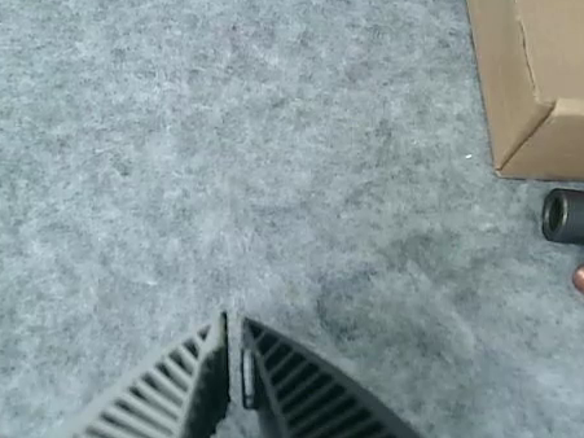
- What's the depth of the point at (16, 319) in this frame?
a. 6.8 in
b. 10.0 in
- a.
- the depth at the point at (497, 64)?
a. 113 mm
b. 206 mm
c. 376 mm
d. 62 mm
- b.
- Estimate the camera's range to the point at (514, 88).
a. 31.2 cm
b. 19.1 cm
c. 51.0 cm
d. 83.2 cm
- b.
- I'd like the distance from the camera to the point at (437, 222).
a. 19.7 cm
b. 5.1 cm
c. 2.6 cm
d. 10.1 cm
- a.
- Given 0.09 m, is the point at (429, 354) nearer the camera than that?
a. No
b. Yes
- a.
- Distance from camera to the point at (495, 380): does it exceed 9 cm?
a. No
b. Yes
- b.
